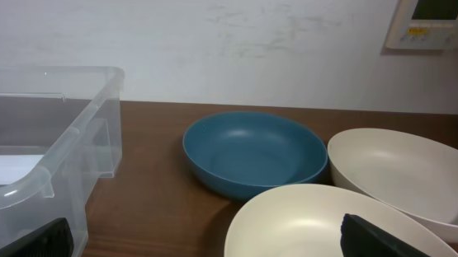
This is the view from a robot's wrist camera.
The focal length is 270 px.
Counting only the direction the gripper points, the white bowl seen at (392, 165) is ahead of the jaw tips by 0.286 m.
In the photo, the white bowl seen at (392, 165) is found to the right of the gripper.
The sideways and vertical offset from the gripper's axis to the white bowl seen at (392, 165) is 0.297 m to the right and 0.144 m down.
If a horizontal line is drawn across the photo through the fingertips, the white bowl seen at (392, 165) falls above it.
